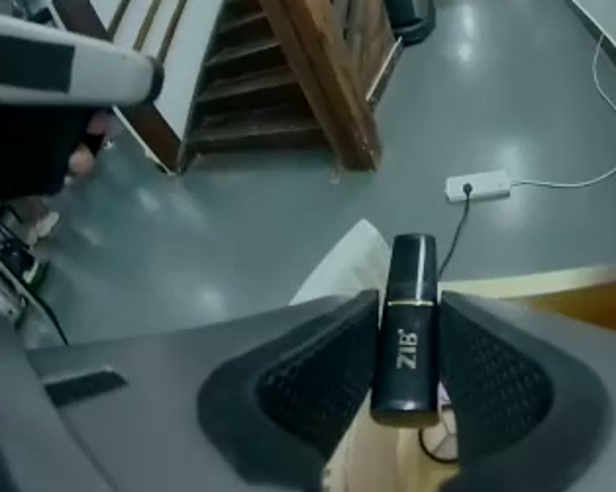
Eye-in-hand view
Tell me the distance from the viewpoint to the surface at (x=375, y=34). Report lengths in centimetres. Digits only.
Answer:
138.1
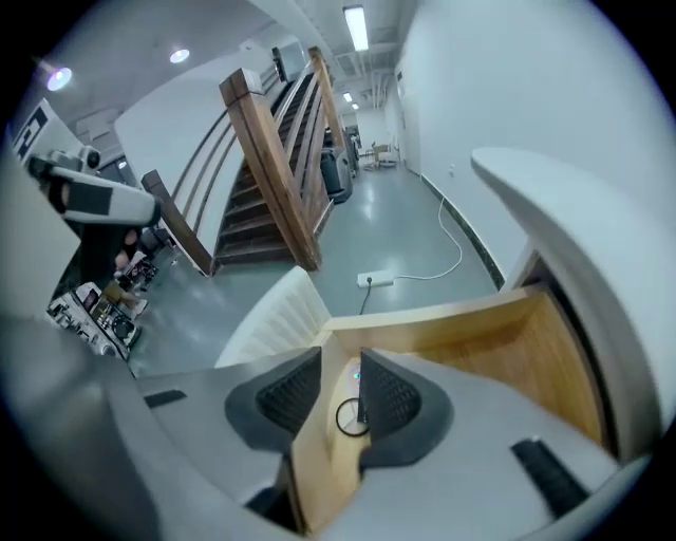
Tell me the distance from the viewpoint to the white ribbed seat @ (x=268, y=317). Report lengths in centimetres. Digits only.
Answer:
11.3
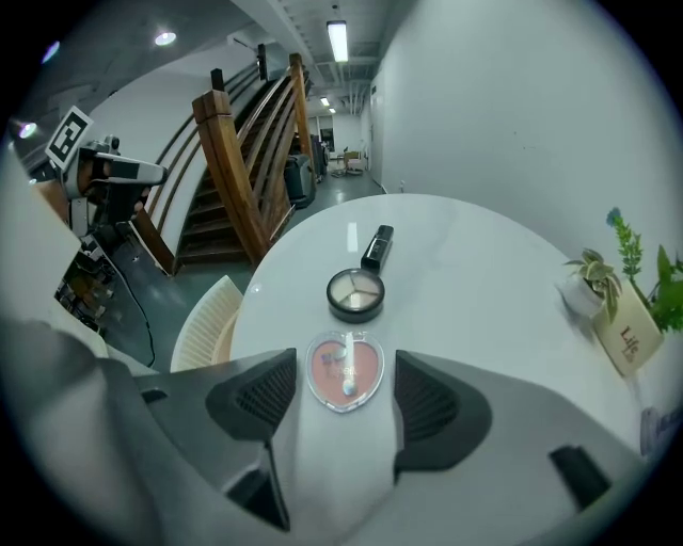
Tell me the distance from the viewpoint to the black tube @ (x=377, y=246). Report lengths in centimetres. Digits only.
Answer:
17.1
